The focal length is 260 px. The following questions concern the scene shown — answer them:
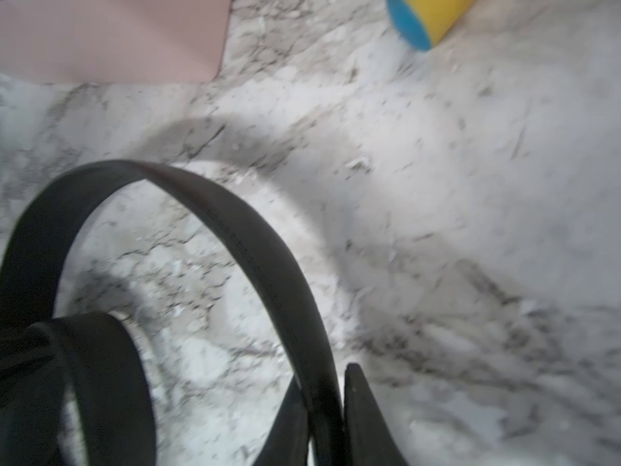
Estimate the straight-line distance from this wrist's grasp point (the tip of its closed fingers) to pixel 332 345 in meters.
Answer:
0.027

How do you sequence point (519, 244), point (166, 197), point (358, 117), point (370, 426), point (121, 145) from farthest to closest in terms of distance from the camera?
point (121, 145), point (166, 197), point (358, 117), point (519, 244), point (370, 426)

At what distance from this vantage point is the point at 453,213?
3.96 inches

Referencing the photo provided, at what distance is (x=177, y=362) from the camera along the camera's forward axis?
170 mm

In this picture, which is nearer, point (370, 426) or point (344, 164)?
point (370, 426)

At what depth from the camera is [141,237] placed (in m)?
0.192

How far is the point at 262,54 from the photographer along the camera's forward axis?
0.481ft

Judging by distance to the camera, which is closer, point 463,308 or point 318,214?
point 463,308

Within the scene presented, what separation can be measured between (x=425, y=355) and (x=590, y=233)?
0.068 meters

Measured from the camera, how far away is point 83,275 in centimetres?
22.6

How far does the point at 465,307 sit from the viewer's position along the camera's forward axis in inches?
3.85

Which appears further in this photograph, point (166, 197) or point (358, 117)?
point (166, 197)

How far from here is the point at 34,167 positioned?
278 mm

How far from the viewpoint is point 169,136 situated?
18.2 cm

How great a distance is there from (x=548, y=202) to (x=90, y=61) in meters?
0.262

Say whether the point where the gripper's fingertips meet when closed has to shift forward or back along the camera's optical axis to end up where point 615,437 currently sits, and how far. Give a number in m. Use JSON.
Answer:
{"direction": "back", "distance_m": 0.018}

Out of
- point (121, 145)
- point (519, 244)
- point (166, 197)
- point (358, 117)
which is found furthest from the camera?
point (121, 145)

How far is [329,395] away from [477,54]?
0.126m

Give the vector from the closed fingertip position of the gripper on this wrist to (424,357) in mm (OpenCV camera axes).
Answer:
(42, -3, 8)

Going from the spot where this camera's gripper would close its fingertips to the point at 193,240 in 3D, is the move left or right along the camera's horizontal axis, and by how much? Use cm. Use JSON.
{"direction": "left", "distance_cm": 7.8}

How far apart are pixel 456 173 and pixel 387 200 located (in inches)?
1.10

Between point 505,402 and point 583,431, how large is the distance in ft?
0.070

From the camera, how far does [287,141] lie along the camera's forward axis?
13.7 cm

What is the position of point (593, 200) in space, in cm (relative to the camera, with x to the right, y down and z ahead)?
(9.3, -1.0, 8.2)

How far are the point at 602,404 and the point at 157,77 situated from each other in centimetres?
26.2

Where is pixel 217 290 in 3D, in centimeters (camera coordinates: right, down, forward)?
(-5.4, 3.2, 15.7)

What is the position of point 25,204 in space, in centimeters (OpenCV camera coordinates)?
(-29.7, -2.8, 28.4)
